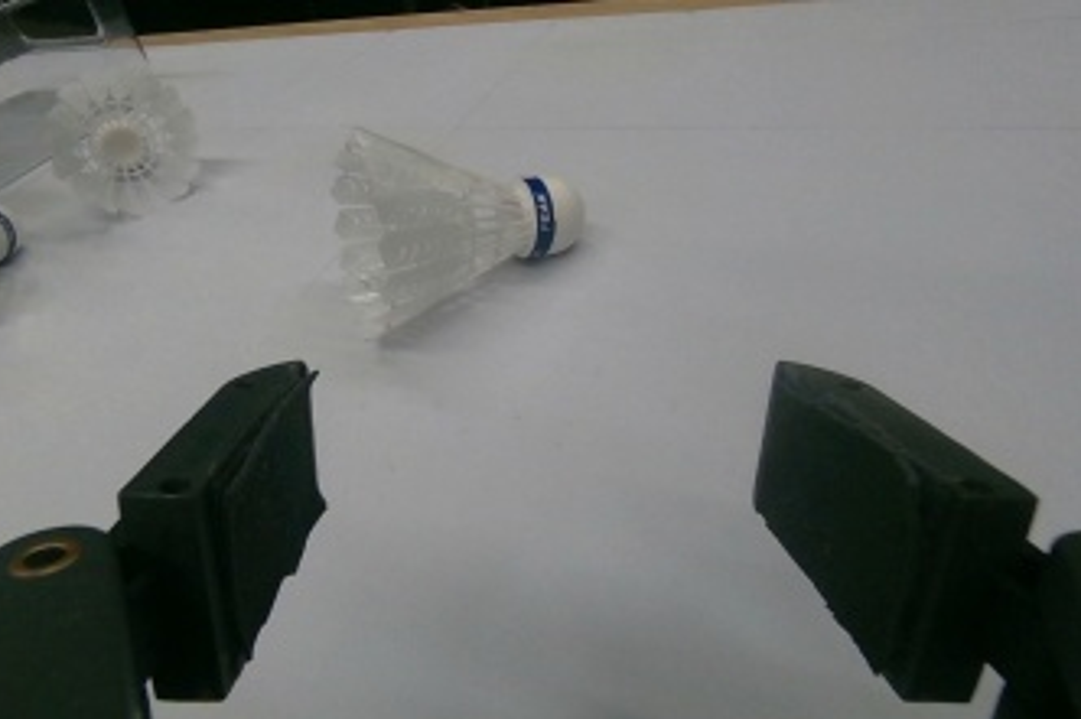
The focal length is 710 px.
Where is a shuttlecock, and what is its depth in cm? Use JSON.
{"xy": [125, 161], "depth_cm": 32.0}
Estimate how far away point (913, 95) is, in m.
0.283
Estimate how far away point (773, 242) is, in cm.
22.5
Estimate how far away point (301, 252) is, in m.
0.273
